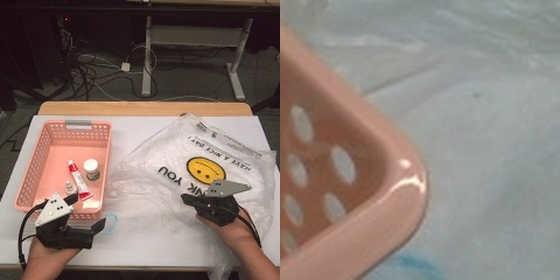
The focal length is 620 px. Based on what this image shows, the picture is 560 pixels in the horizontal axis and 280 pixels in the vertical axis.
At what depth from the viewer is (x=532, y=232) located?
219 millimetres

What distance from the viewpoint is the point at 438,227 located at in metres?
0.21

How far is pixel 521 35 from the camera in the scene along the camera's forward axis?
0.29 metres

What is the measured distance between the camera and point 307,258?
0.10 metres

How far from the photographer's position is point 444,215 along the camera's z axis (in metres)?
0.22

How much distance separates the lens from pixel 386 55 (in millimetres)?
269

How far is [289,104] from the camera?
0.465ft

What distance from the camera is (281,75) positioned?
14.0cm

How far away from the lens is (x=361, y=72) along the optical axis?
25.9cm
